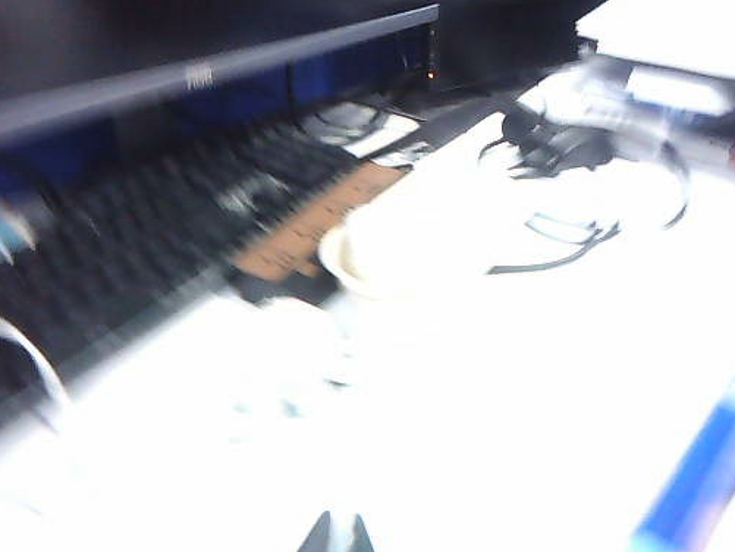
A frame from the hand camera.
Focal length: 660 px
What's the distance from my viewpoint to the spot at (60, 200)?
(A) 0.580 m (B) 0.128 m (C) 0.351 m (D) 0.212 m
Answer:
A
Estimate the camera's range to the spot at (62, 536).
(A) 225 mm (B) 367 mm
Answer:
B
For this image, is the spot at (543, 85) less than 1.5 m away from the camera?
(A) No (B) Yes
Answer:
B
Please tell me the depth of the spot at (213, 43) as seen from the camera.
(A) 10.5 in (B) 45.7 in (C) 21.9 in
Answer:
C
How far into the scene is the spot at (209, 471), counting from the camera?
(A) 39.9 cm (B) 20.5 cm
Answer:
A
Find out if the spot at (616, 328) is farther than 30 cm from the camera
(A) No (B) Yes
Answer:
B
